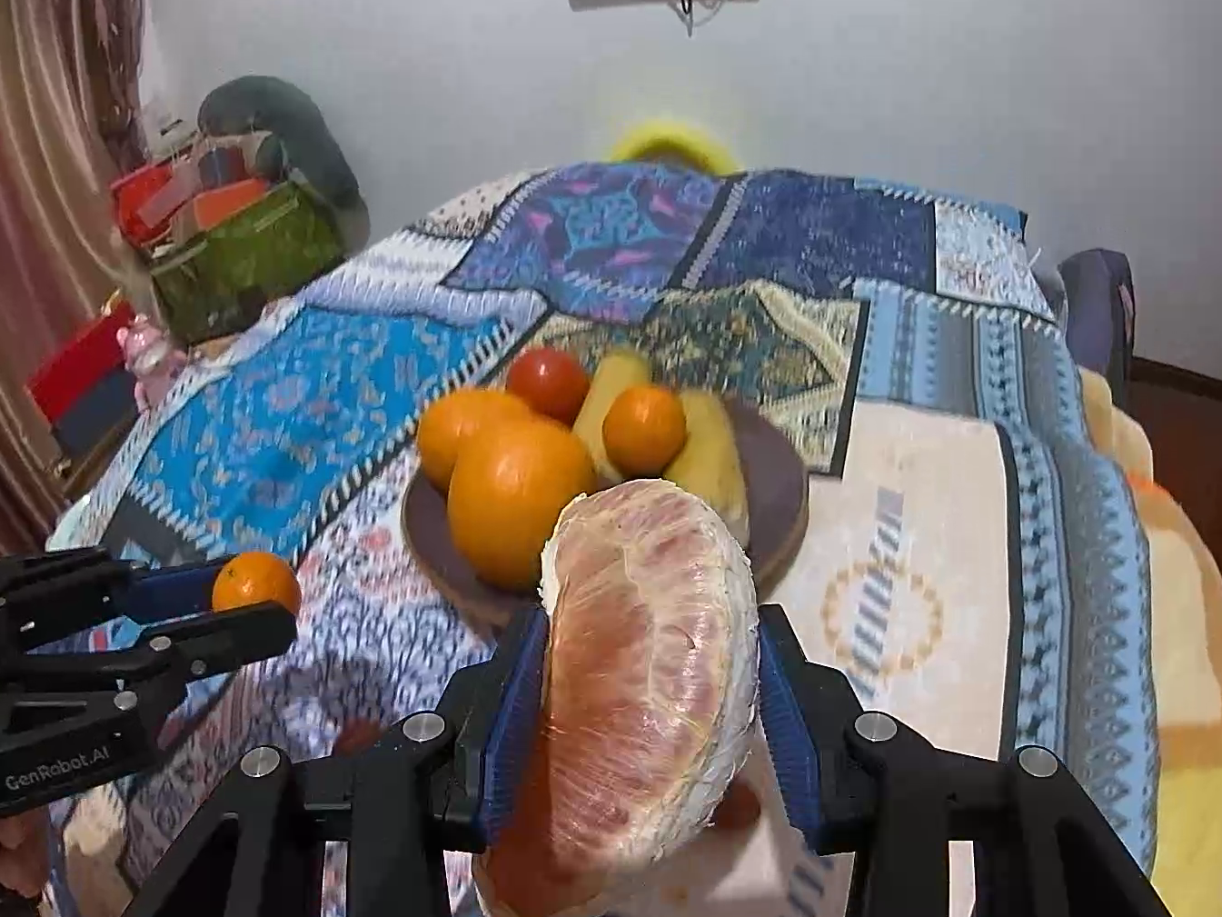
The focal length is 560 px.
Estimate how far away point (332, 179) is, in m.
1.193
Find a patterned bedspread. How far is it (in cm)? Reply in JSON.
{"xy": [969, 570], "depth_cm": 22.0}
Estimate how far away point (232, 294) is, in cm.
108.6
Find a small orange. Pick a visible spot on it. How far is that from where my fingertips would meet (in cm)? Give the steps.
Where the fingertips would meet: pixel (647, 640), depth ≈ 12.9 cm
Small orange: pixel (647, 418), depth ≈ 23.2 cm
Ahead = object depth - fingertip depth = 23.2 - 12.9 = 10.3 cm
Right of the fingertips ≈ 0.1 cm
Down from the fingertips ≈ -6.4 cm
Distance = √(ahead² + right² + down²) = √(10.3² + 0.1² + (-6.4)²) = 12.1 cm
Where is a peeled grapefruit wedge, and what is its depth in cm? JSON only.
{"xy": [647, 590], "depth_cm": 10.9}
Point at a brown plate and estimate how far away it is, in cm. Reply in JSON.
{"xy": [773, 467], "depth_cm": 26.3}
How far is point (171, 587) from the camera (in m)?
0.140
